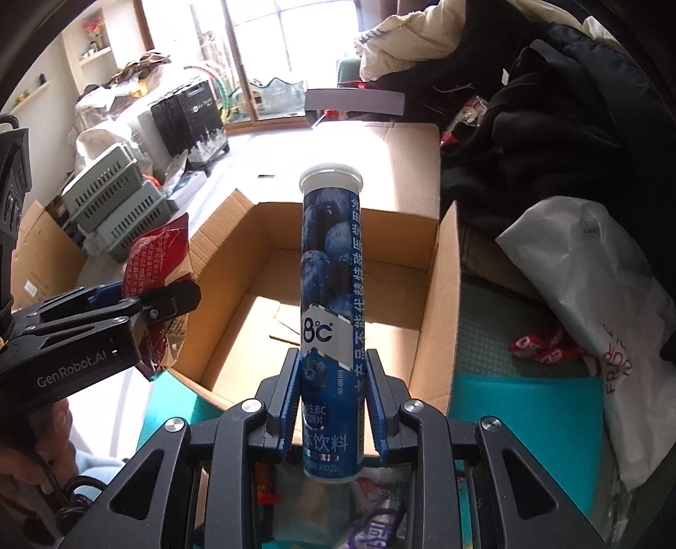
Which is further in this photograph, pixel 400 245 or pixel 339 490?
pixel 400 245

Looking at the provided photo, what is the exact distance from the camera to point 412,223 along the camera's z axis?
0.910 ft

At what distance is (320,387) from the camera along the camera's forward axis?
94 millimetres

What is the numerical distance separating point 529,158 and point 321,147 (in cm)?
29.9

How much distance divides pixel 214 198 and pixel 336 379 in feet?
4.825

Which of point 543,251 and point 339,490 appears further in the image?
point 543,251

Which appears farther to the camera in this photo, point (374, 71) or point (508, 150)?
point (374, 71)

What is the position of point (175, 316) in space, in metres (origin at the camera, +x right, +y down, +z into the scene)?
(-0.087, 0.015, 0.124)

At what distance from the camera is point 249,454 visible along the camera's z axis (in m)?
0.061

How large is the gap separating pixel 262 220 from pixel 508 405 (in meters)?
0.384

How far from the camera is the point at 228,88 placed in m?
1.891

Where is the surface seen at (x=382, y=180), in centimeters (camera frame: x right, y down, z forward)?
(6.2, -13.7, 30.4)

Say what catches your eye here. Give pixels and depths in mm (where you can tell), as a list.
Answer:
- white plastic bag (592,295)
- white cap (331,179): 109 mm
- teal mat (524,417): 197 mm

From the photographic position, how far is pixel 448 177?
0.954ft

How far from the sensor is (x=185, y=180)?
1.349 metres

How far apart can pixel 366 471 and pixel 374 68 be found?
642mm

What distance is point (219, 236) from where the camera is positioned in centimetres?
27.8

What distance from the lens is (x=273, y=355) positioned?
0.931 ft
